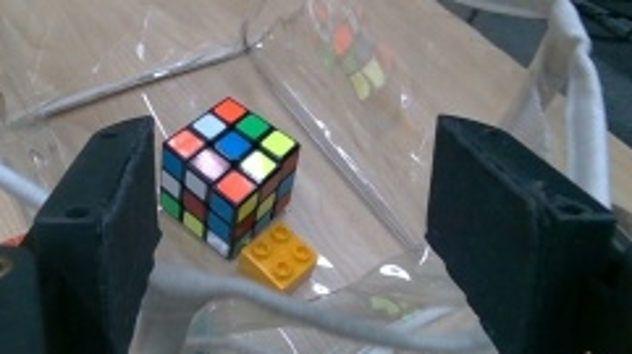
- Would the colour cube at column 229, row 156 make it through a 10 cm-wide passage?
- yes
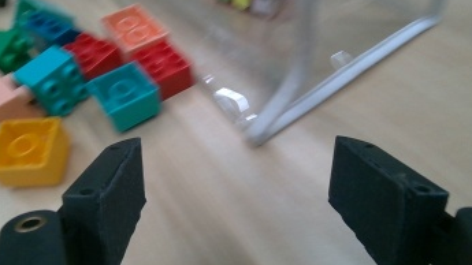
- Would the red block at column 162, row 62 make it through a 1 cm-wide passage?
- no
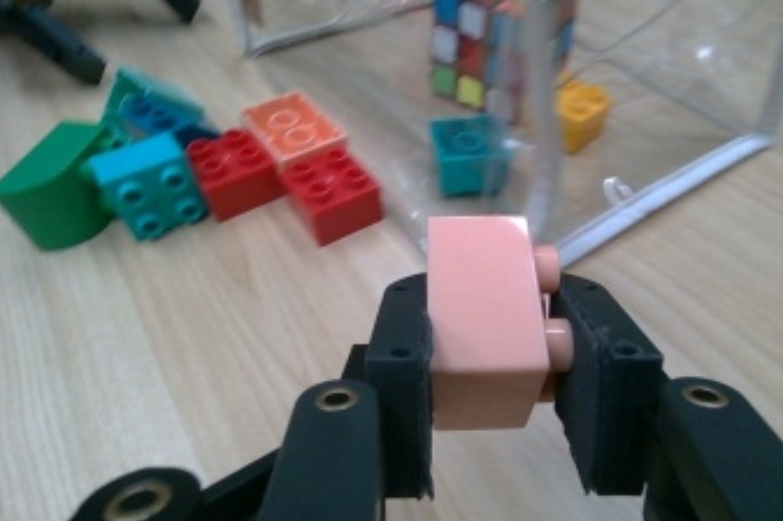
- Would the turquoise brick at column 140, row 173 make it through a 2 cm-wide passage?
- no
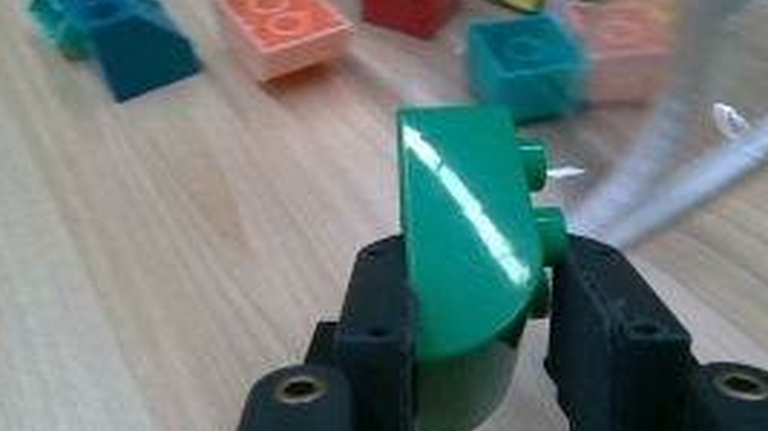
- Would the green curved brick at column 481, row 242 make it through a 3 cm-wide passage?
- yes
